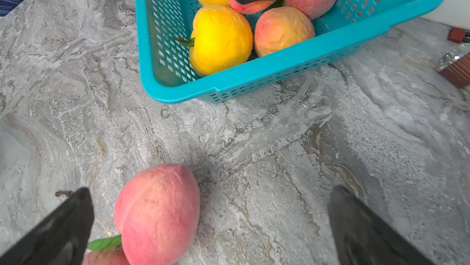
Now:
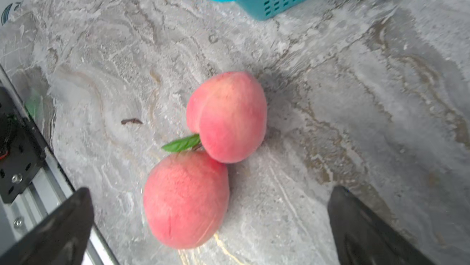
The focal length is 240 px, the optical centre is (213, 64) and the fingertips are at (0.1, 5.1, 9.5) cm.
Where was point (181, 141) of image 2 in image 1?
[105, 239]
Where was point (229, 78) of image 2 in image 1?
[162, 176]
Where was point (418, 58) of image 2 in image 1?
[347, 169]
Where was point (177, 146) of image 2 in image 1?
[100, 245]
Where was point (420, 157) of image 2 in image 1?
out of view
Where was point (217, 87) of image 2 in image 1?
[148, 186]
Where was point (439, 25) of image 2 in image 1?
[367, 138]
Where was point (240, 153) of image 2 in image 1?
[161, 264]
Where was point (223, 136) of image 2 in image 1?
[144, 247]
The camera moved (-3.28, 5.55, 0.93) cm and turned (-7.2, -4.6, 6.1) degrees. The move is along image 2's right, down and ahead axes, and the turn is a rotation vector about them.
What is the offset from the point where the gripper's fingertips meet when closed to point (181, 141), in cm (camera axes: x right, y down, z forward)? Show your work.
Same point in image 1: (105, 239)
Lens distortion: small, but non-square pixels can throw off triangulation
Depth by eye: about 22.1 cm
Right of the camera: about -2.9 cm
Down from the camera: about 6.6 cm
From the fingertips = (right, down, depth) - fingertips = (-2.9, 6.6, 22.1) - (0.1, 5.1, 9.5) = (-3.0, 1.5, 12.6) cm
Between the fingers? no
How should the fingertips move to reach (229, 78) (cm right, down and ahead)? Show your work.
Same point in image 1: (162, 176)
Lens distortion: small, but non-square pixels can throw off triangulation
Depth by eye: about 21.0 cm
Right of the camera = (x - centre x) * depth / focal length = (229 - 213) * 21.0 / 240 = 1.4 cm
Down from the camera = (y - centre y) * depth / focal length = (78 - 64) * 21.0 / 240 = 1.2 cm
From the fingertips = (right, down, depth) - fingertips = (1.4, 1.2, 21.0) - (0.1, 5.1, 9.5) = (1.3, -3.9, 11.5) cm
Between the fingers? no
